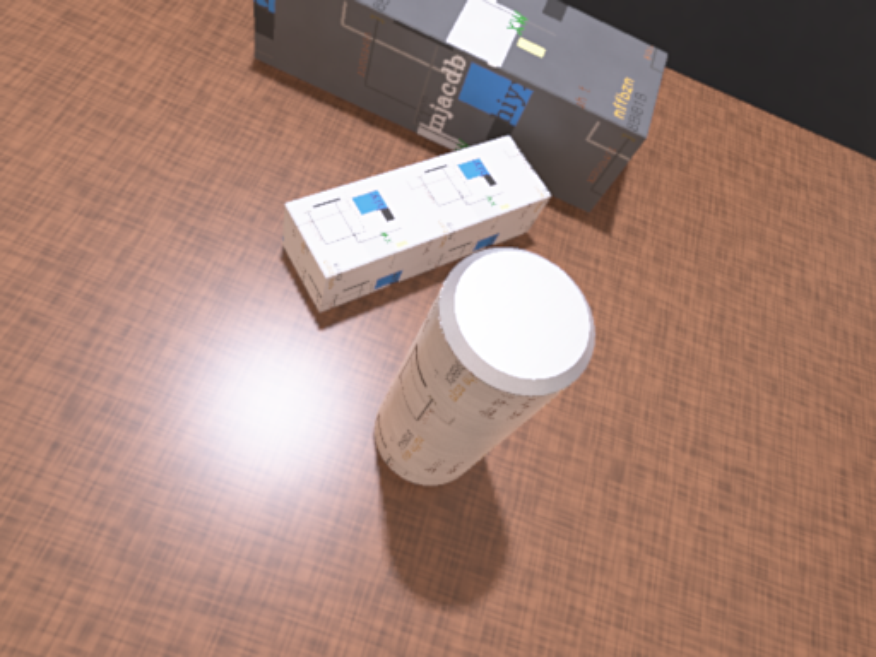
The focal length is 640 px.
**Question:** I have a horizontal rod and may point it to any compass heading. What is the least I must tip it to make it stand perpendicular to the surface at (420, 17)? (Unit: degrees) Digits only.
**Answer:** 89

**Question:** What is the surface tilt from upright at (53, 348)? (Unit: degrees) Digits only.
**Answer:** 90

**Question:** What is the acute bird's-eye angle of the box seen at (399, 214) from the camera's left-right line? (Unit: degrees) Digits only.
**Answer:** 31

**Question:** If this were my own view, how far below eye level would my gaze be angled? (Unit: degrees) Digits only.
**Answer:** 60

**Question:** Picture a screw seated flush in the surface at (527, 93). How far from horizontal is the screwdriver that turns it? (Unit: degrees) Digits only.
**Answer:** 1

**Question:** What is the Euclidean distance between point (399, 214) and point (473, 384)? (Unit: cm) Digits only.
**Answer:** 15

